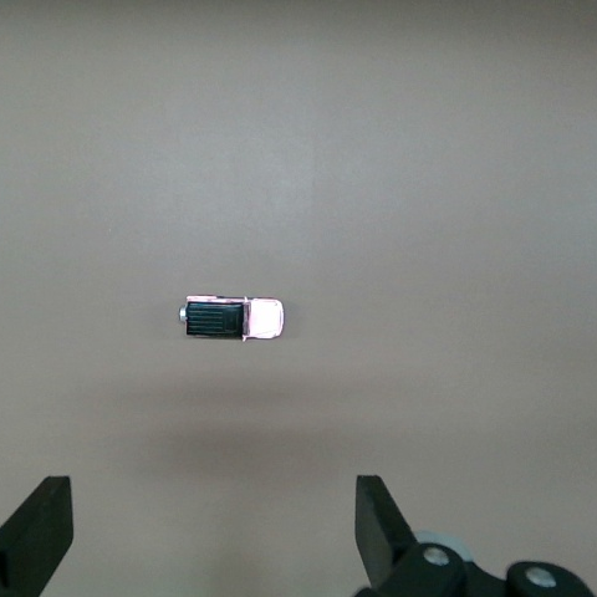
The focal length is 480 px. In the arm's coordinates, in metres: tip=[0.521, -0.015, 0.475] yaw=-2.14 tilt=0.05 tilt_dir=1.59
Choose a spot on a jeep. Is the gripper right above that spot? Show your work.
Jeep: pixel (233, 319)
Going straight down, the gripper lands at: (252, 312)
Gap right in the picture ≈ -0.025 m
Gap up in the picture ≈ -0.006 m
Picture right, in the arm's axes = (cos(yaw), sin(yaw)) = (cos(-2.14), sin(-2.14)) = (-0.539, -0.842)
Picture up, in the arm's axes = (-sin(yaw), cos(yaw)) = (0.842, -0.539)
Move = gap right × picture right + gap up × picture up = -0.025 × (-0.539, -0.842) + (-0.006) × (0.842, -0.539) = (0.008, 0.024) m
Goal = tip + move = (0.521, -0.015) + (0.008, 0.024) = (0.529, 0.009) m
Distance to move = √(0.008² + 0.024²) = 0.025 m
Lined up (within 0.02 m)? 0.025 ≥ 0.02, so no
